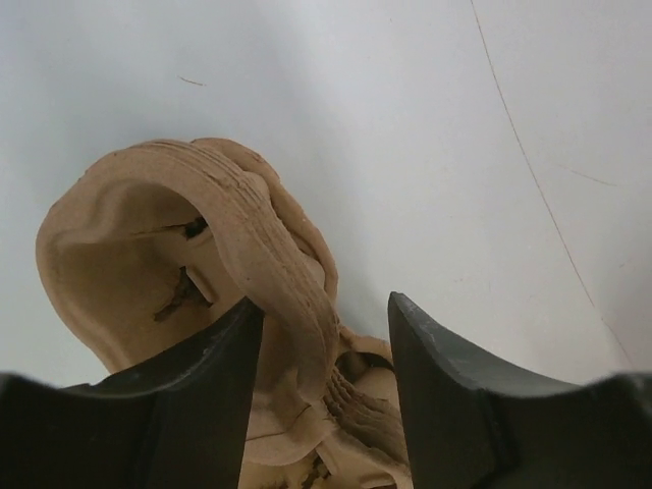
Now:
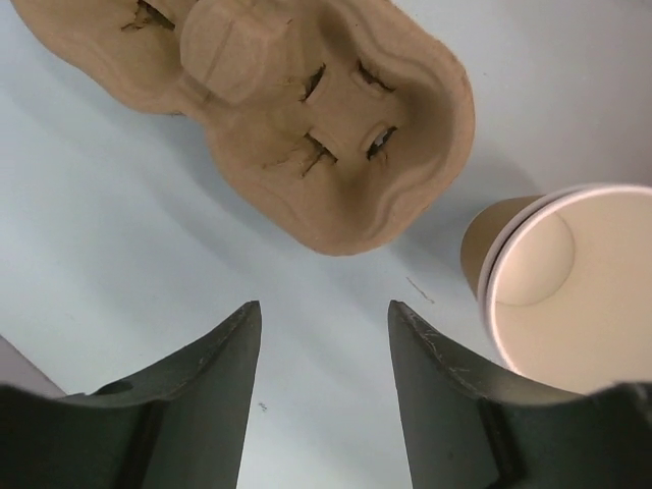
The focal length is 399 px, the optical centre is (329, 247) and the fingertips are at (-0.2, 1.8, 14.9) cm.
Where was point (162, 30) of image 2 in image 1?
[199, 308]
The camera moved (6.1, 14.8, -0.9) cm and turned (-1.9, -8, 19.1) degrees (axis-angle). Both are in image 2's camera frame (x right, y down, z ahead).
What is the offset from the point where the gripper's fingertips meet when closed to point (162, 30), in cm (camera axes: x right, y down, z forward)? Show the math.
In image 1: (199, 308)
Lens distortion: small
Corrected for the turn = (199, 308) rotated by (1.9, 8, -19.1) degrees = (282, 322)
Shift in y = 322 - 30 = 292 px
Pixels from centre = 322 - 247 = 75 px
Depth = (focal length · move down - pixels from centre · move ahead) / shift = (399 · 14.8 - 75 · (-0.9)) / 292 = (5905.2 - (-67.5)) / 292 = 5972.7 / 292 = 20.5 cm
Right of the camera ≈ -8.7 cm
Down from the camera ≈ -11.3 cm
Offset = (right, down, depth) - fingertips = (-8.7, -11.3, 20.5) - (-0.2, 1.8, 14.9) = (-8.5, -13.1, 5.6) cm
Between the fingers? no
